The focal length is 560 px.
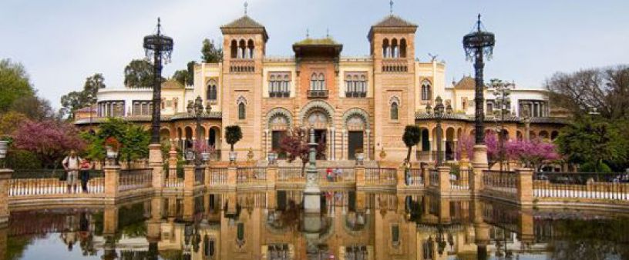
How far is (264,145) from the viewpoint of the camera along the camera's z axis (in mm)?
46500

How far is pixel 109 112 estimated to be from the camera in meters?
52.7

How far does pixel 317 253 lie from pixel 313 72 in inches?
1538

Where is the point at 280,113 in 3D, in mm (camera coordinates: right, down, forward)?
(-2835, -1401, 46938)

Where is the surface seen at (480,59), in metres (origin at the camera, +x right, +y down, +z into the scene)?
(6.80, -2.89, 22.73)

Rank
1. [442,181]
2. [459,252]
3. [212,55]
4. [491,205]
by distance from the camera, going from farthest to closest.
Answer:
[212,55]
[442,181]
[491,205]
[459,252]

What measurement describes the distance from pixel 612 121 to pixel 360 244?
35.7m

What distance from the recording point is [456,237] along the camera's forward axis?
10.4 meters

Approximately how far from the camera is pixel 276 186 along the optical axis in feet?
83.5

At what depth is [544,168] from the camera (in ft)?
134

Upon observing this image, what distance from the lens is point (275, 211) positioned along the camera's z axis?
14922mm

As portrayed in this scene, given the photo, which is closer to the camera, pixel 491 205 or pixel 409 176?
pixel 491 205

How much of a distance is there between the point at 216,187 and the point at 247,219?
1077 cm

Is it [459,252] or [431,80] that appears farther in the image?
[431,80]

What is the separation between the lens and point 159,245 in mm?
9289

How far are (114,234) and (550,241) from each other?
7999 mm

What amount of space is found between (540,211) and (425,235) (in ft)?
18.5

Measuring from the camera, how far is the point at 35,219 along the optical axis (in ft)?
41.5

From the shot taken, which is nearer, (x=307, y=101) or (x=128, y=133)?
(x=128, y=133)

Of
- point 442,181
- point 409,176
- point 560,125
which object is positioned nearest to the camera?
point 442,181

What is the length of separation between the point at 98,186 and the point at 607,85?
145 ft

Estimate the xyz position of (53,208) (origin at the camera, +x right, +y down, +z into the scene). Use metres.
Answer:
(-7.15, 2.14, 15.22)

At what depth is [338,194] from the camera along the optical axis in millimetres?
21531
